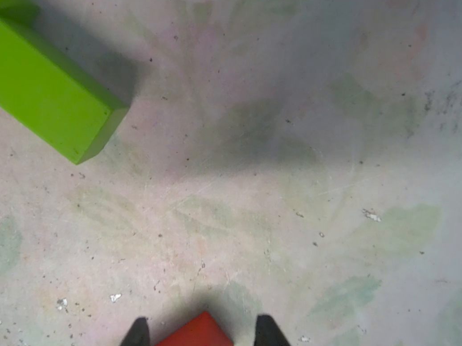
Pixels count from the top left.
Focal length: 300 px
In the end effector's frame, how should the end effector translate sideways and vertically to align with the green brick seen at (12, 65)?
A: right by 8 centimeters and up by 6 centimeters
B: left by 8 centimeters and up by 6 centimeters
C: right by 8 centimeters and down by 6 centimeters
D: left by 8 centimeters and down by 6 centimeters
B
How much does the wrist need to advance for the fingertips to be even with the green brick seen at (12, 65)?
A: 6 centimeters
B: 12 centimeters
A
